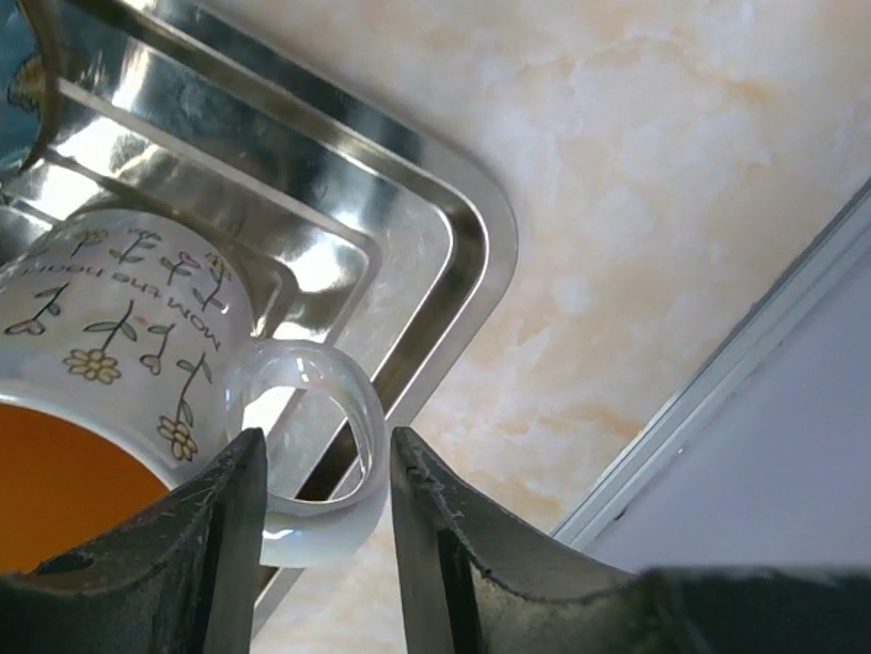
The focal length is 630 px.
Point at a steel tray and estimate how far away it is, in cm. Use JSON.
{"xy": [359, 219], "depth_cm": 21.9}
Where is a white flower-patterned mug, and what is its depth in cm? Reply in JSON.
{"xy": [58, 407], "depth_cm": 12.0}
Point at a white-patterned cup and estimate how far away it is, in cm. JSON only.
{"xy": [101, 338], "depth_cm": 14.3}
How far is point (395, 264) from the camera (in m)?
0.228
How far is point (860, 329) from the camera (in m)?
0.271
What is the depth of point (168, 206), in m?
0.216
